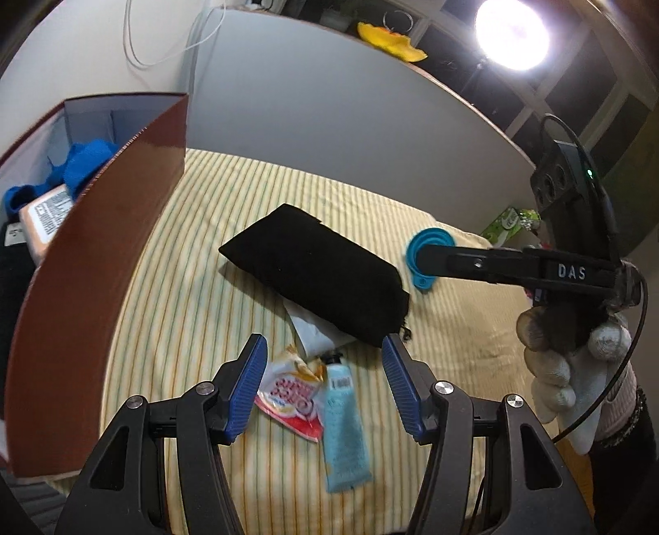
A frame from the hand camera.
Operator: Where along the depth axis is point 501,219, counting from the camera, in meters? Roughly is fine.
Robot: 0.80 meters
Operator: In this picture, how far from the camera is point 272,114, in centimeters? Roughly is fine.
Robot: 55 centimeters
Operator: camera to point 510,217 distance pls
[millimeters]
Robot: 765 millimeters
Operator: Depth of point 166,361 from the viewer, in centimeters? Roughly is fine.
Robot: 15 centimeters
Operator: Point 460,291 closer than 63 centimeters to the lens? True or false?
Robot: true
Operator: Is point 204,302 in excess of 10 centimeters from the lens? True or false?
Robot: true
